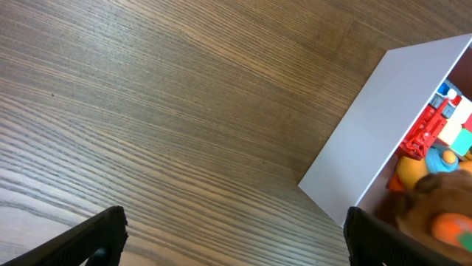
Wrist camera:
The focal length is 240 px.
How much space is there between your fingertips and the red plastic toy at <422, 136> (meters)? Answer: About 0.220 m.
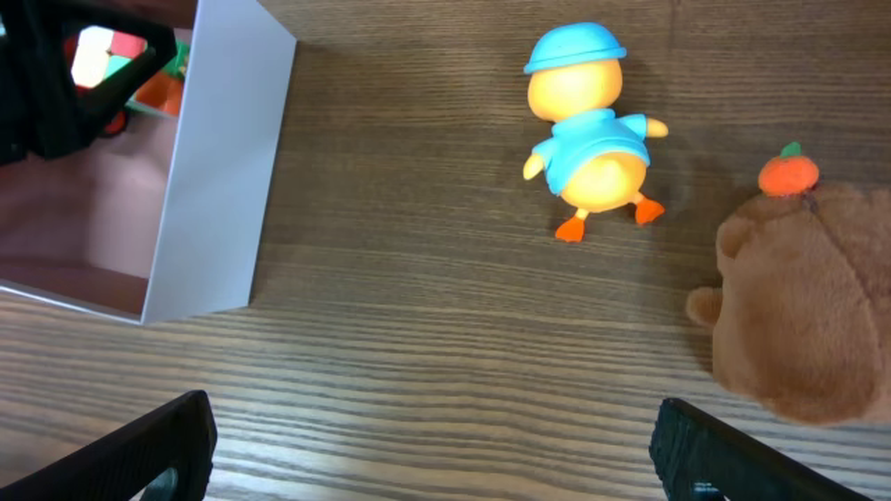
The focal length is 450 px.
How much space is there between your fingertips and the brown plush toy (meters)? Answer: About 0.183 m.
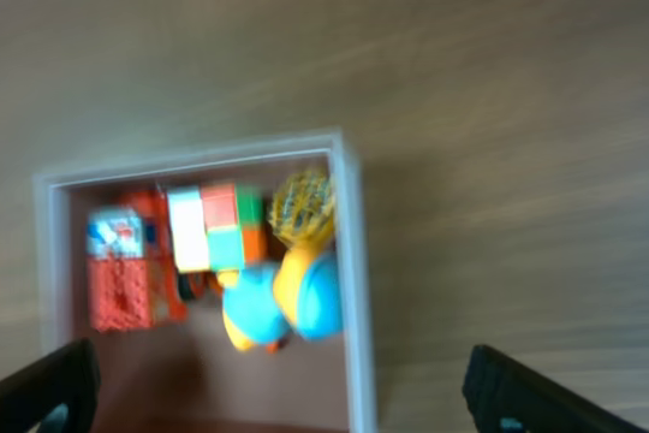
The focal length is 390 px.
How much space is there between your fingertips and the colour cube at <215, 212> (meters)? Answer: About 0.167 m.
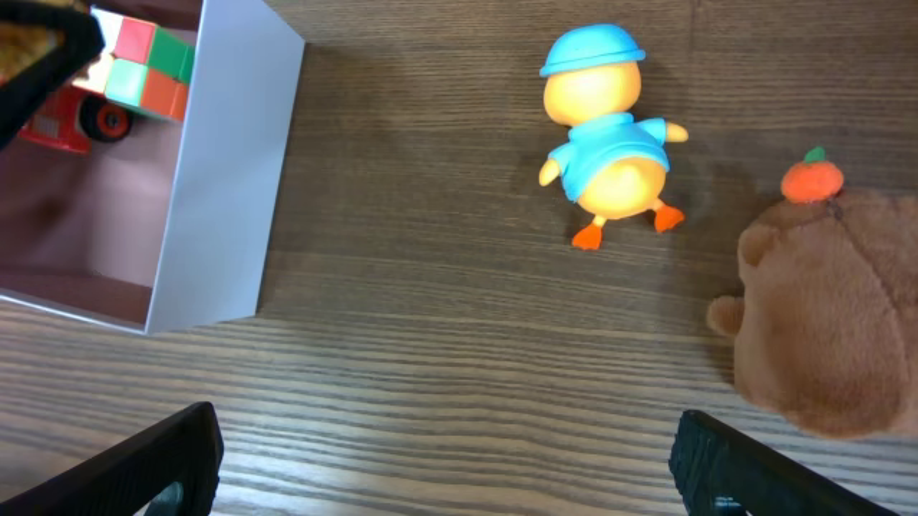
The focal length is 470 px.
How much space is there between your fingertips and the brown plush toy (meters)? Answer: About 0.183 m.
